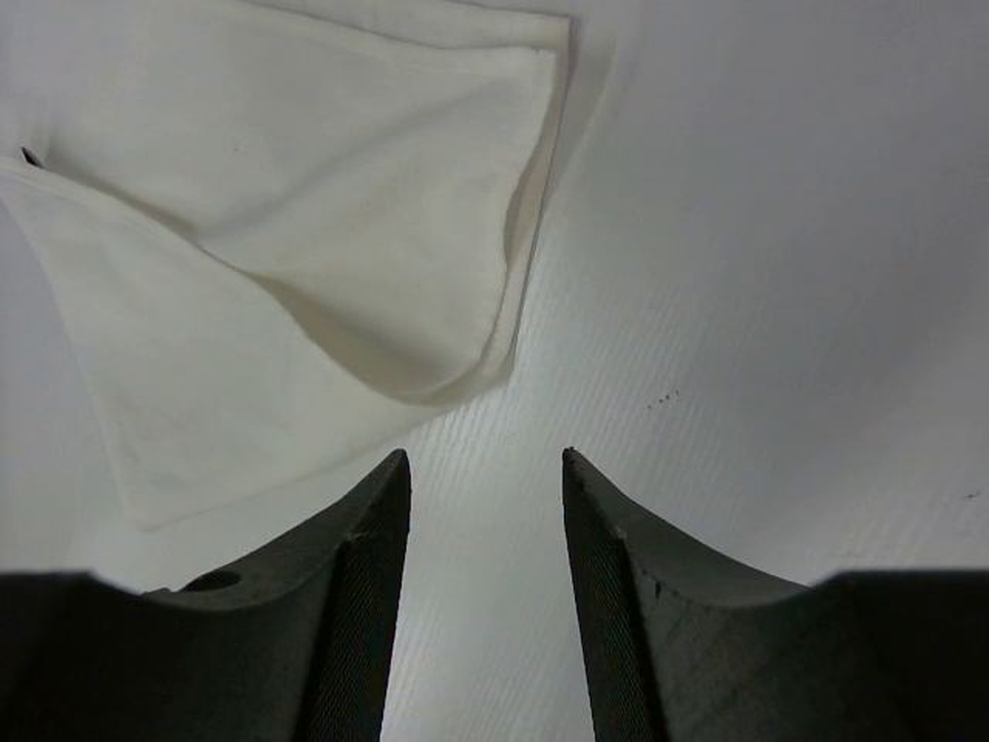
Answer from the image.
Q1. Horizontal alignment with the white napkin at [280, 215] requires moving which way, left or right?
Options: left | right
A1. left

Q2. what's the forward distance to the white napkin at [280, 215] from the fingertips along the gripper's axis
Options: 3.4 inches | 6.6 inches
A2. 6.6 inches

